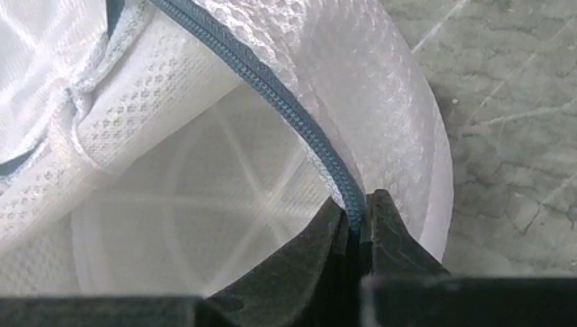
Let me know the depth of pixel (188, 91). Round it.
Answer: 0.16 metres
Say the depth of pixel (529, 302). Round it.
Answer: 0.03 metres
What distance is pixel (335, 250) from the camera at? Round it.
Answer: 0.10 metres
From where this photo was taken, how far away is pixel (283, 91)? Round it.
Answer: 0.12 metres
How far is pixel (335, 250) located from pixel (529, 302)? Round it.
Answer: 0.07 metres
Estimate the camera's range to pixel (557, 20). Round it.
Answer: 0.19 metres
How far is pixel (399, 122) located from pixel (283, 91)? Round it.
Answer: 0.04 metres
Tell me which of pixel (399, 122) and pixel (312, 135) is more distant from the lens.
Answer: pixel (399, 122)
